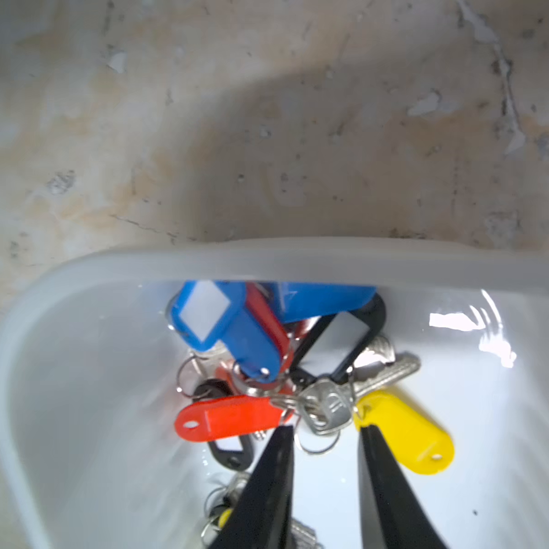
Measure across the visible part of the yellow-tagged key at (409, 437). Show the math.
Physical size ≈ 4.7 cm
Edges: (359, 400), (448, 466)
Size in pixels = sqrt((448 - 359)^2 + (466 - 400)^2) = 111 px
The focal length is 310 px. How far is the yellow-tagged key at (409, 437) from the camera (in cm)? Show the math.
Depth = focal length * physical size / size in pixels = 310 * 4.7 / 111 = 13.1 cm
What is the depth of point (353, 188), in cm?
11.1
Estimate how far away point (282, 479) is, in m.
0.078
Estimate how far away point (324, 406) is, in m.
0.130
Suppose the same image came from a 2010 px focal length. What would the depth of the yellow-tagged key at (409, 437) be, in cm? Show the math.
Depth = focal length * physical size / size in pixels = 2010 * 4.7 / 111 = 85.1 cm
